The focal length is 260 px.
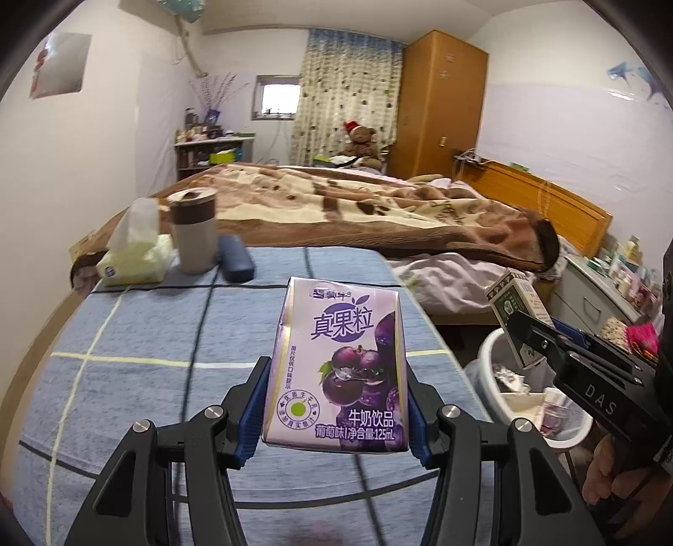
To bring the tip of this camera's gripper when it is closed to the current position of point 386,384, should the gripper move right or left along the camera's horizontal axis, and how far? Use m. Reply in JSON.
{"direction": "right", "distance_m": 0.019}

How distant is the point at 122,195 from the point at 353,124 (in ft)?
7.233

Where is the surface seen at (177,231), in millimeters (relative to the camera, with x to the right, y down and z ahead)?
(-252, -102, 354)

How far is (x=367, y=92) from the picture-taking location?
6.688 ft

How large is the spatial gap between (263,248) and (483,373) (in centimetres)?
43.9

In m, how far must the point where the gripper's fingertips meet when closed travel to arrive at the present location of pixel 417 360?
0.205

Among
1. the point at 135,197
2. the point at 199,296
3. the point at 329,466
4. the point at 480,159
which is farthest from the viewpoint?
the point at 480,159

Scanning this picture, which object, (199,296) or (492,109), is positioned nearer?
(199,296)

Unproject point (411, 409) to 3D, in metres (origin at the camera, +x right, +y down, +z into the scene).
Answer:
(0.027, 0.041, 0.082)

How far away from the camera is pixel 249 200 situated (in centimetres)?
89.6

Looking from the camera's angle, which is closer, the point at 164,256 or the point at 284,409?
the point at 284,409

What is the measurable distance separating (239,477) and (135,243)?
0.380 meters

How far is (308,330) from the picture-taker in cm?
9.8

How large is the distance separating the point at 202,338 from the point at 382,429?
0.275 metres

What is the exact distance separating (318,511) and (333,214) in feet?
2.753

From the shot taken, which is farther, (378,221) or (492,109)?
(492,109)

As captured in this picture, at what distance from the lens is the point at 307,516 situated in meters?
0.147

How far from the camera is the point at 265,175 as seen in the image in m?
1.230

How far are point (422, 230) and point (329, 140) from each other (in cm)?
217.7

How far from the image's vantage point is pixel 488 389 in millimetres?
264

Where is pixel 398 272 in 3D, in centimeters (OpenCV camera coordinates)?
(16.3, -5.6, 63.7)

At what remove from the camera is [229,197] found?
91.2 centimetres

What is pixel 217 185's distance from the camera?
1033 mm

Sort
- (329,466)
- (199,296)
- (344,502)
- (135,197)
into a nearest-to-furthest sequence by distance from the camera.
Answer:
1. (344,502)
2. (329,466)
3. (199,296)
4. (135,197)

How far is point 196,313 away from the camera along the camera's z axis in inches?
12.60

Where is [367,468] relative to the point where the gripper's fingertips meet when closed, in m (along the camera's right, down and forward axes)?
(0.030, 0.118, 0.058)

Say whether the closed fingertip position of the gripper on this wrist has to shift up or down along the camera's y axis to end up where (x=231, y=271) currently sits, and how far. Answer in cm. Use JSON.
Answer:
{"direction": "up", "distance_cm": 7.0}
